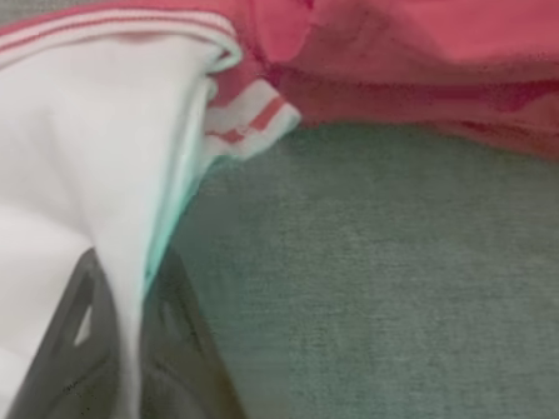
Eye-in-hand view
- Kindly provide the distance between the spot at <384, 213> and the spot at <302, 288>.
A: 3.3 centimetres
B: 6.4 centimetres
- A
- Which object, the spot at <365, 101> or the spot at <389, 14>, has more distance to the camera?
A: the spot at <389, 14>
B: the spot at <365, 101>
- B
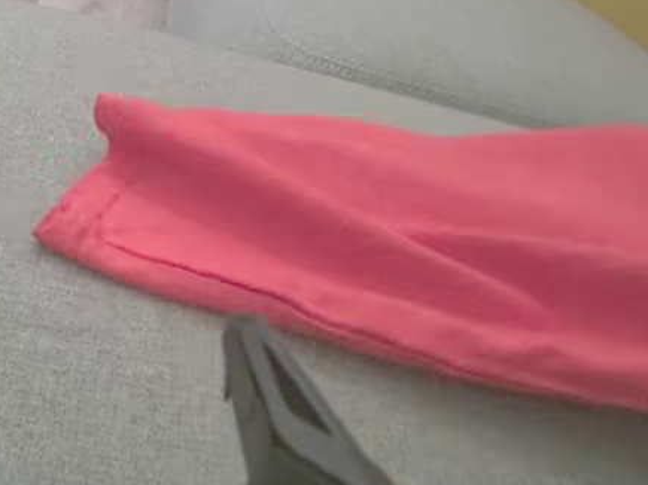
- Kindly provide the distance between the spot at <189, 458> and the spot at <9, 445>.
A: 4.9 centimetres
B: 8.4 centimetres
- A
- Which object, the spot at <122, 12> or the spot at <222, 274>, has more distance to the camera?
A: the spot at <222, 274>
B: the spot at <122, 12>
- B
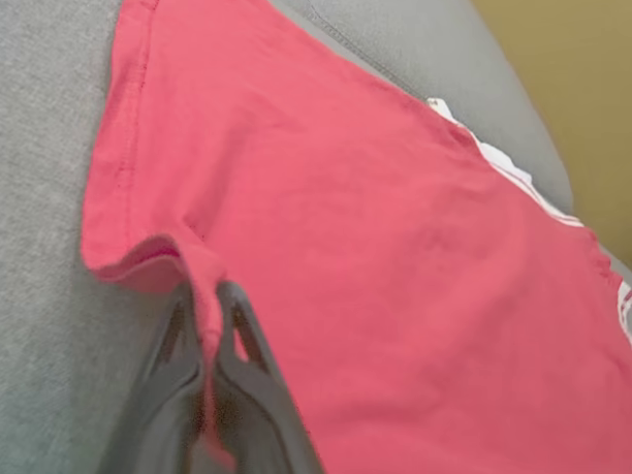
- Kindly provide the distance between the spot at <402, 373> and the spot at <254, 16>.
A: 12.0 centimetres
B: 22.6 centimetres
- B
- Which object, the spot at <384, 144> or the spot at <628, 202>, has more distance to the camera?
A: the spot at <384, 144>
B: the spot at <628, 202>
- B
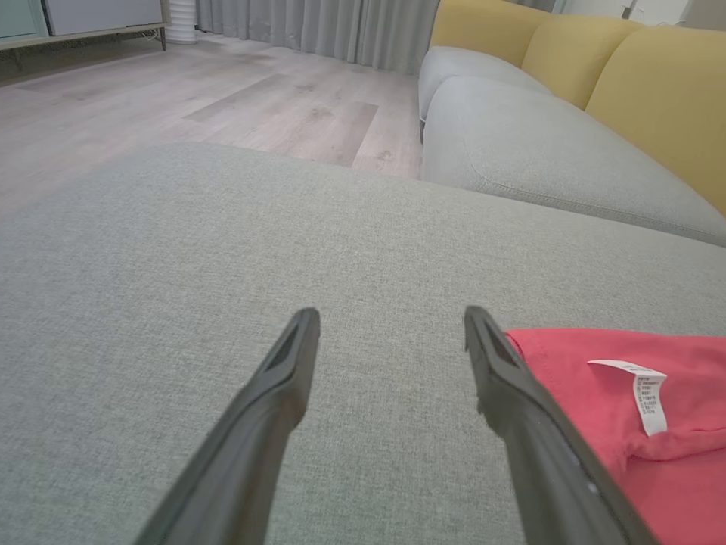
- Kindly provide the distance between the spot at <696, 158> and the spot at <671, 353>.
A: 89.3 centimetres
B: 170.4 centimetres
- A
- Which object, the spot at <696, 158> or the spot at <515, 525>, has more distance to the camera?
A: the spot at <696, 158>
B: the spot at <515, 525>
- A
